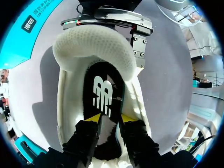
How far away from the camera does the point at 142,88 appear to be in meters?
0.151

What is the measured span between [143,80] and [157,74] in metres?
0.043

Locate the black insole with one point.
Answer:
(101, 94)

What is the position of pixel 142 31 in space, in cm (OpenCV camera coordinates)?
(4.1, -6.9, 7.0)

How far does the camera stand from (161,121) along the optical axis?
0.542 feet

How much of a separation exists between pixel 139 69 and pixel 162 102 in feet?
0.439

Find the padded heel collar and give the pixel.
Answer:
(94,46)

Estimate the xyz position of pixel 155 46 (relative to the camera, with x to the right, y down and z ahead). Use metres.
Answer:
(0.117, -0.105, 0.149)

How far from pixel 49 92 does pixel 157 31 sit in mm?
339

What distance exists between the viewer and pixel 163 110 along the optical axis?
0.163 m

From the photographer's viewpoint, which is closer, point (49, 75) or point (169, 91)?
point (49, 75)

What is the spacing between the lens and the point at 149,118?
15.8 centimetres

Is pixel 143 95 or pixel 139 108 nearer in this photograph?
pixel 139 108

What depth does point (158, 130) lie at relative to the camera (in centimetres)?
16.7

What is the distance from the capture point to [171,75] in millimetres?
159

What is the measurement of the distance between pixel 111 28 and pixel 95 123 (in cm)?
19.1

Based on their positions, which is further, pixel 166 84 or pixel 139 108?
pixel 166 84

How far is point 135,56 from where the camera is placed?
0.091 metres

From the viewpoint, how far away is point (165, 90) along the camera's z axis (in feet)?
0.521
